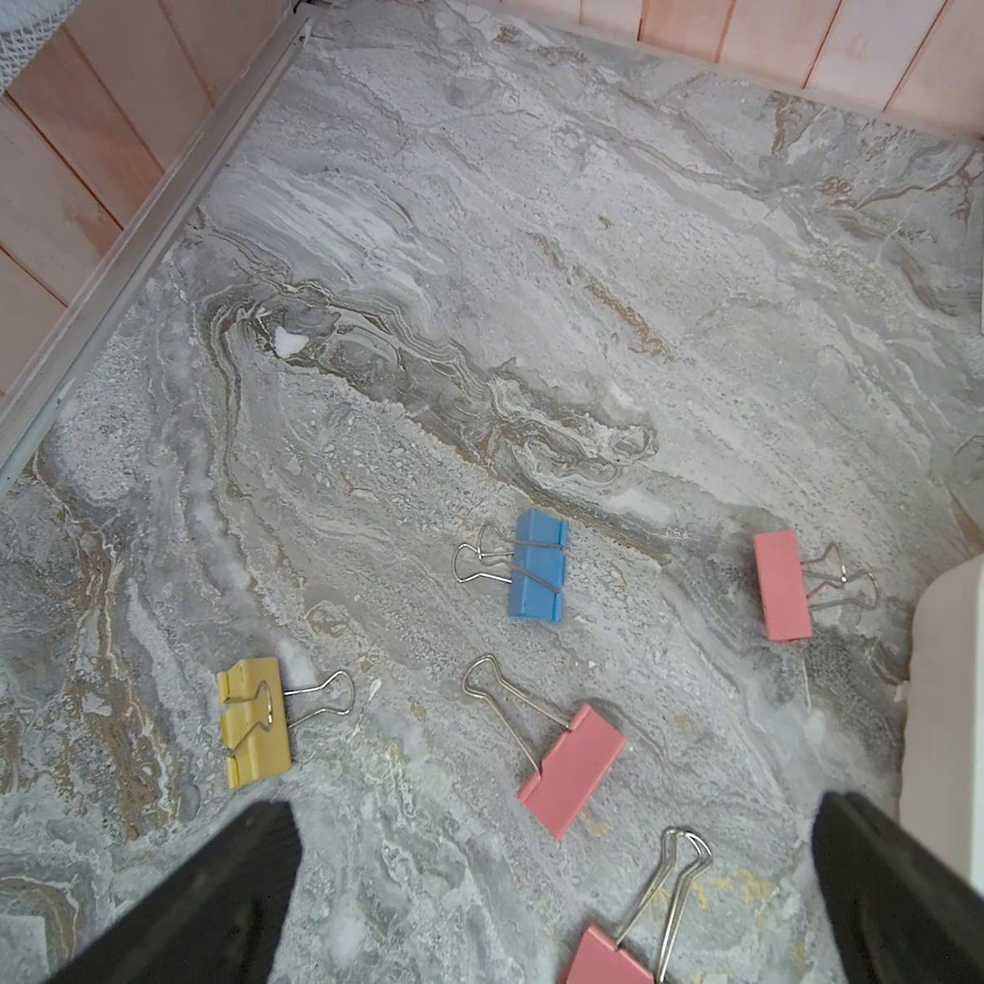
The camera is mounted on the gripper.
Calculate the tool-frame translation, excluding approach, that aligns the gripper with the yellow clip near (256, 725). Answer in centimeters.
left by 13.4 cm, then down by 10.7 cm
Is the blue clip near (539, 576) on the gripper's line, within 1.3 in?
no
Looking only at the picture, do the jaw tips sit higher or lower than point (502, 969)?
higher
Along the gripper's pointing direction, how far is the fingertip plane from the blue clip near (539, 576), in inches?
6.6 in
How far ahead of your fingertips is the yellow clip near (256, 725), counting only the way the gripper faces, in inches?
4.6 in
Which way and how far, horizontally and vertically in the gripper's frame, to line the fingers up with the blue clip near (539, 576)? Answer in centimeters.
left by 0.8 cm, then down by 6.7 cm
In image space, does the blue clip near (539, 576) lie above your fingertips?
yes
